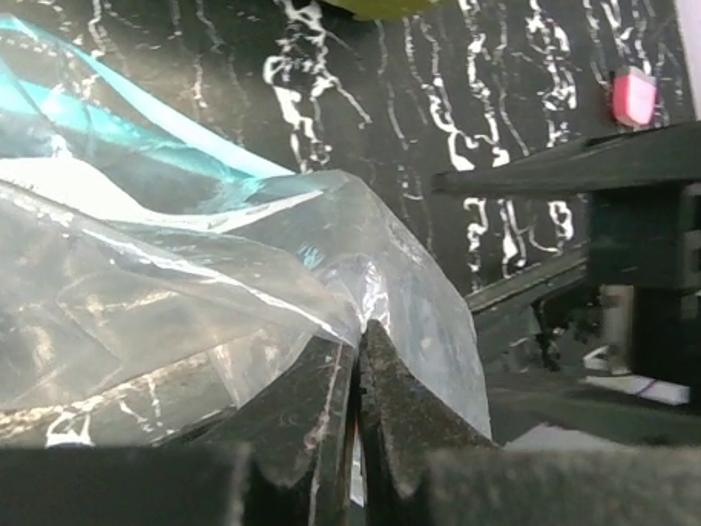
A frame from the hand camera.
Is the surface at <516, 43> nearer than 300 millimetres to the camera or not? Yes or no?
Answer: no
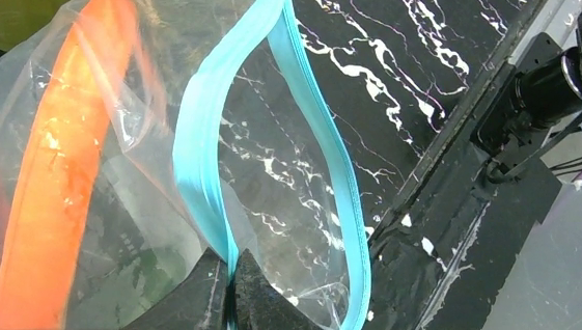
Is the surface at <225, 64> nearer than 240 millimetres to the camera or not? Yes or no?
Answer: yes
